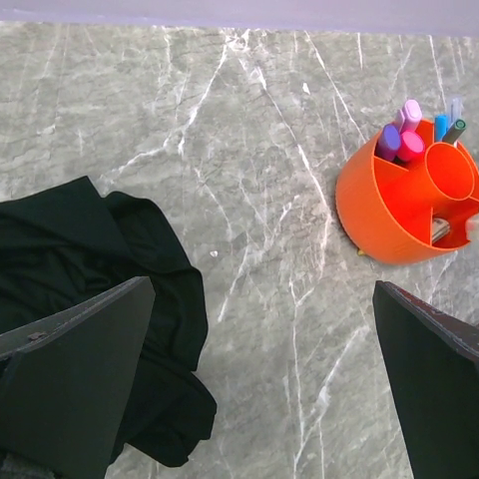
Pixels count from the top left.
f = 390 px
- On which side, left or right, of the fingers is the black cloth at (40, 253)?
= left
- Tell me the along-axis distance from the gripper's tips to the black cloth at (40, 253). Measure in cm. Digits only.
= 10.7
